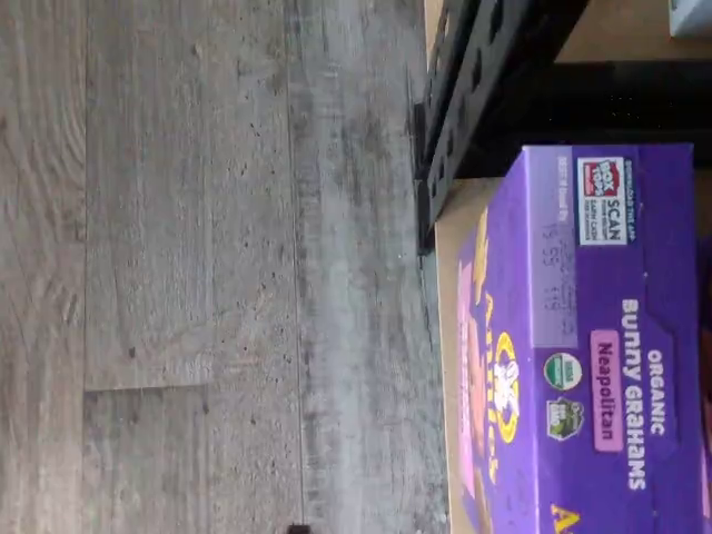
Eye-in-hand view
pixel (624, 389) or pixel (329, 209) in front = pixel (624, 389)
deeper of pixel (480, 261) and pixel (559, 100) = pixel (559, 100)
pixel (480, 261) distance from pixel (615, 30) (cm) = 22.3
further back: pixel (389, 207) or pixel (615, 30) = pixel (389, 207)
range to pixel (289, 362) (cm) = 45.0
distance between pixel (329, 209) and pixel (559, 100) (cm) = 18.3
